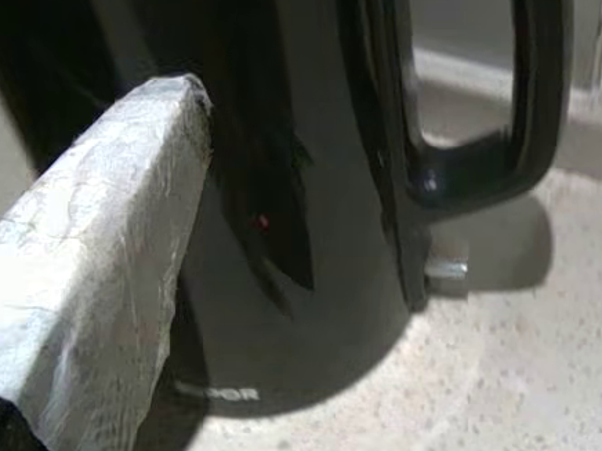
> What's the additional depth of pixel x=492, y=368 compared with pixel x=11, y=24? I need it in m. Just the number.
0.147
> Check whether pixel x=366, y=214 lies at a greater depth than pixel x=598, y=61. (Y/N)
N
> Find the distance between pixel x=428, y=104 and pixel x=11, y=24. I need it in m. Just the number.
0.258
